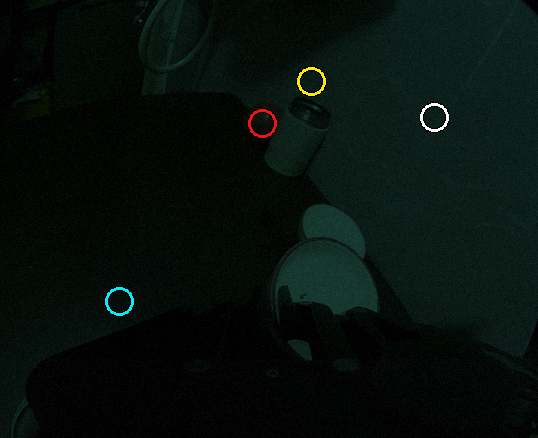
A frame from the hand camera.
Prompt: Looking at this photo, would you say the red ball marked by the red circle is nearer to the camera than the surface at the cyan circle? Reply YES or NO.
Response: NO.

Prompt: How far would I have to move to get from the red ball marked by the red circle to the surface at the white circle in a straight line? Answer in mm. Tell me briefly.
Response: Around 243 mm.

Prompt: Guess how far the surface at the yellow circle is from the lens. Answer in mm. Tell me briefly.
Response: Looks like 336 mm.

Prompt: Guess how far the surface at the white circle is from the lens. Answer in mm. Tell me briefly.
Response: It's roughly 217 mm from the lens.

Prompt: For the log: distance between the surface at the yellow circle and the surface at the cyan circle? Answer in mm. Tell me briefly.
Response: Around 385 mm.

